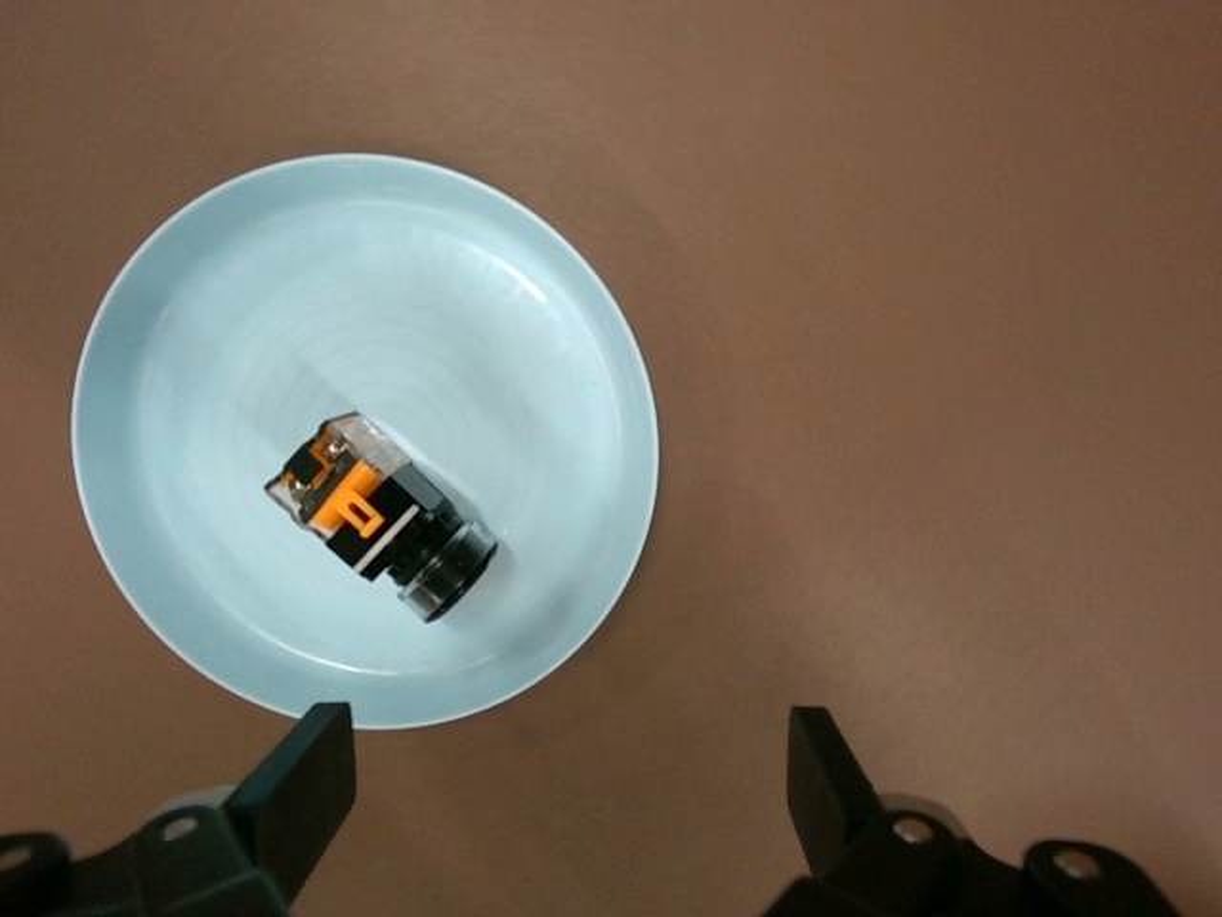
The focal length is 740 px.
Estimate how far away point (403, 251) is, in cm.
24.1
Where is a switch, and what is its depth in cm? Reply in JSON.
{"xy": [373, 512], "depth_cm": 22.1}
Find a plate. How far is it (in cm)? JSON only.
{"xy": [212, 308], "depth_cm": 24.1}
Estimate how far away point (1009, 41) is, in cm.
24.4
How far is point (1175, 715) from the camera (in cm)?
28.2
